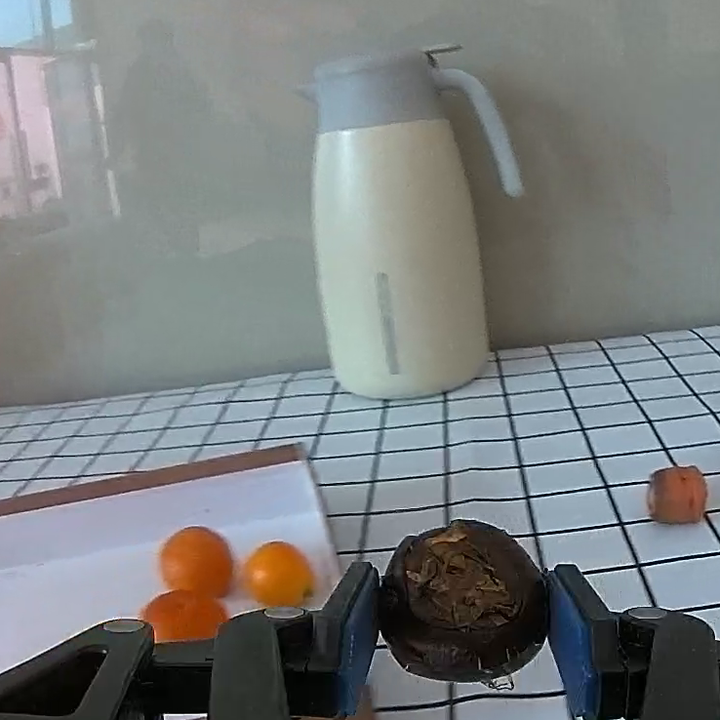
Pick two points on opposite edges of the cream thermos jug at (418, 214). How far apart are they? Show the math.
Physical span ≈ 26.6 cm
Edge pixels: (408, 52), (430, 393)
Apparent span = √((430 - 408)² + (393 - 52)²) = 342 px
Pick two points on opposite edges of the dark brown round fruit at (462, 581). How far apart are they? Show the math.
Physical span ≈ 3.4 cm
Edge pixels: (462, 520), (462, 682)
Apparent span = 682 - 520 = 162 px
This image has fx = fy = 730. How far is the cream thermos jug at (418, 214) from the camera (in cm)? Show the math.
Distance = focal length · physical span / apparent span = 730 · 26.6 / 342 = 56.8 cm
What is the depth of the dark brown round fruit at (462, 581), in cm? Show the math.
Distance = focal length · physical span / apparent span = 730 · 3.4 / 162 = 15.3 cm
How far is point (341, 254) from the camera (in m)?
0.543
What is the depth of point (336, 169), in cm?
52.6
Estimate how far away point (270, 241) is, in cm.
64.3
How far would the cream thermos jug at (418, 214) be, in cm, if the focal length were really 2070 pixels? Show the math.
Distance = focal length · physical span / apparent span = 2070 · 26.6 / 342 = 161.0 cm
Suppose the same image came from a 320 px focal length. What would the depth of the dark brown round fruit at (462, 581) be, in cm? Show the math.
Distance = focal length · physical span / apparent span = 320 · 3.4 / 162 = 6.7 cm
